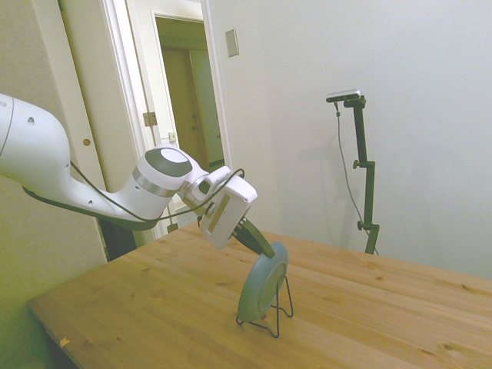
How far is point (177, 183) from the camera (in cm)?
58.8
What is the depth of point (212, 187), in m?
0.609
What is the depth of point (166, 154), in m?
0.587
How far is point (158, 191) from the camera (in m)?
0.576
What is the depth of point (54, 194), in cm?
47.6
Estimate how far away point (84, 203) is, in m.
0.527
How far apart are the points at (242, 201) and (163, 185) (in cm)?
15.5
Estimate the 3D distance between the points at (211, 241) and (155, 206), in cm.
17.5
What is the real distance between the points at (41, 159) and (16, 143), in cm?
3.7
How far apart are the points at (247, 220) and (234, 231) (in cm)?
4.0
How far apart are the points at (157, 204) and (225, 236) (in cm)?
16.9
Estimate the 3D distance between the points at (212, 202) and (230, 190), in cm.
7.1
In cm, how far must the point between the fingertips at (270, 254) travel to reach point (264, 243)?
2.7
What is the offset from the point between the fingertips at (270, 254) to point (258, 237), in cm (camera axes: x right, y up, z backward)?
-2.4, 3.8, 0.2
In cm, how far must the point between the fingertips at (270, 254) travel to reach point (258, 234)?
4.9
